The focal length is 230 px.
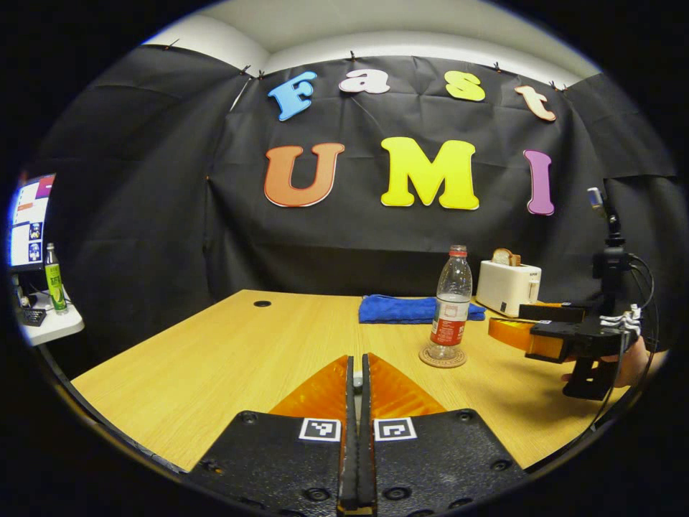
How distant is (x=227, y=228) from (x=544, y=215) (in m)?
1.251

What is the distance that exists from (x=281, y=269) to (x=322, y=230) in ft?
0.704

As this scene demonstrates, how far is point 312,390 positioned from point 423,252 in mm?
670

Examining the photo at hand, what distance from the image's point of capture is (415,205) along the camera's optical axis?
0.717 m

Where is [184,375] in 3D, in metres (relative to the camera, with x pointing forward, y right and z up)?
(0.242, -0.252, -0.198)

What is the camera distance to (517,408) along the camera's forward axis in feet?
0.550

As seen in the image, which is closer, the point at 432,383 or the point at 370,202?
the point at 432,383

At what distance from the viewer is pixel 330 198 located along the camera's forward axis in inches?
30.13

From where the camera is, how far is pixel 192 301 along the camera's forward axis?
0.730m

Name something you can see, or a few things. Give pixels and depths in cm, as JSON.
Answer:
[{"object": "wooden table", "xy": [225, 358], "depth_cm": 31.9}, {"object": "bottle", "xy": [451, 302], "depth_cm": 31.8}]

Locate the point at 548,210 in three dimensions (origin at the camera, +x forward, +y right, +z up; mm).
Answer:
(602, 781, 223)

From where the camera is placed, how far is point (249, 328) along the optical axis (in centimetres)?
45.6

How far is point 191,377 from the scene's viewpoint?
244mm

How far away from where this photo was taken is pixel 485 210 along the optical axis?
2.179 feet

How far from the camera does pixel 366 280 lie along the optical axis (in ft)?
2.435

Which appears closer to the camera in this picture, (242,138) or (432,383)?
(432,383)

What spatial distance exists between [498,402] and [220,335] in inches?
19.95

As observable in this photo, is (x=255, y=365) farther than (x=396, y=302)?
No
